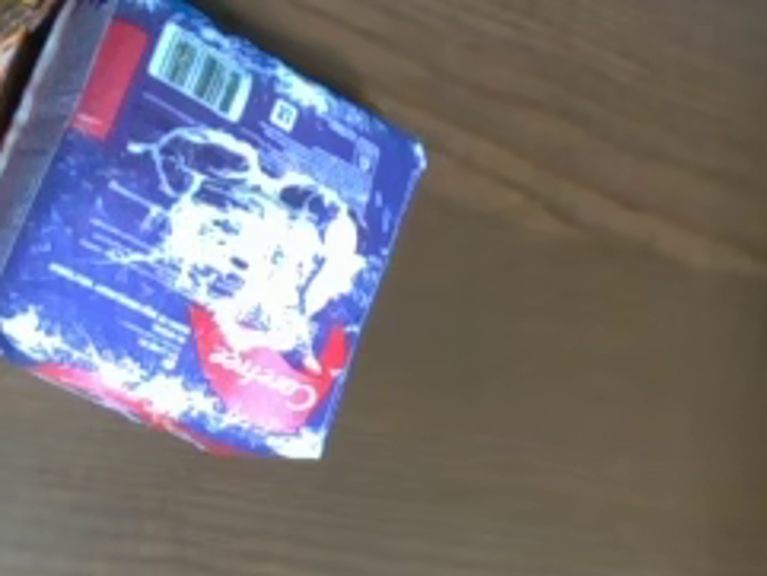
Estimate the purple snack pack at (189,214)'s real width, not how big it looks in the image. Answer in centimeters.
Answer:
12.8
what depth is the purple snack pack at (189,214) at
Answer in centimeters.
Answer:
31.7
